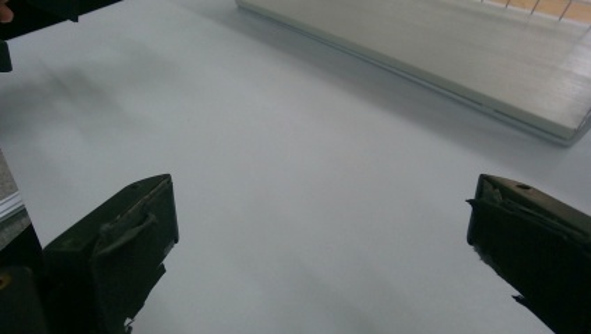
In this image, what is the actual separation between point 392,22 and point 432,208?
0.22m

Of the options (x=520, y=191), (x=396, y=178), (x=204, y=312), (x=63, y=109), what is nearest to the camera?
(x=520, y=191)

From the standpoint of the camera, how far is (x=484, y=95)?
0.24 m

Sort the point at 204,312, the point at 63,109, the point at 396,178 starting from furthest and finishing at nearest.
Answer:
the point at 63,109 → the point at 396,178 → the point at 204,312

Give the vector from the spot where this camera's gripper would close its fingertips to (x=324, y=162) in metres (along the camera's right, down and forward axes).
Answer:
(0.013, -0.010, 0.117)

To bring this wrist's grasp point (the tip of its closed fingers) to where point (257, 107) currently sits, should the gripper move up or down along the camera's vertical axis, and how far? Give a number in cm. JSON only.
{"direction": "up", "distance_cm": 6.0}

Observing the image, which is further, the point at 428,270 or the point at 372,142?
the point at 372,142

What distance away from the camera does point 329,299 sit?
167 millimetres

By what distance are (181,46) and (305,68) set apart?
0.516ft

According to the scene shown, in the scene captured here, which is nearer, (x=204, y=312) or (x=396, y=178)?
(x=204, y=312)

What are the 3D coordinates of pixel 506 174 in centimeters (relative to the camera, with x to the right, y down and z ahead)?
(14.6, 0.6, 20.8)

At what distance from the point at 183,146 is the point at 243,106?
0.214ft

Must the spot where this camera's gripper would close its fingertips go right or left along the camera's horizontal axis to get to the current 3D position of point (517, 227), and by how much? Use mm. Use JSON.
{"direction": "right", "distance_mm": 45}

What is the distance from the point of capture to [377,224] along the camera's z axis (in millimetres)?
193

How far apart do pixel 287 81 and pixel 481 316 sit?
23.8 cm

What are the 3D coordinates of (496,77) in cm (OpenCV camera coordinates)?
(16.9, -7.5, 25.1)

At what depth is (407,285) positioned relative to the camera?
0.17 m

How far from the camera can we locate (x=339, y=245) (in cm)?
18.6

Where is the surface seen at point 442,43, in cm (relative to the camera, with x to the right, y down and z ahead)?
(14.2, -11.8, 28.9)

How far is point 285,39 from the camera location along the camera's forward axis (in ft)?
1.14

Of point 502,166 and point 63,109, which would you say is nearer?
point 502,166

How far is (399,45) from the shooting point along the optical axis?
294mm

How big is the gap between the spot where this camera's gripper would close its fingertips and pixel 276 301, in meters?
0.09

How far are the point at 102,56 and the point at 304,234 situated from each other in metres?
0.33

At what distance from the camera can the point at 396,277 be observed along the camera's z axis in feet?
0.56

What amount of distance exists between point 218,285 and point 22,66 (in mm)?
374

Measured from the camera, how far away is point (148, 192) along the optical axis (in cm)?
7.6
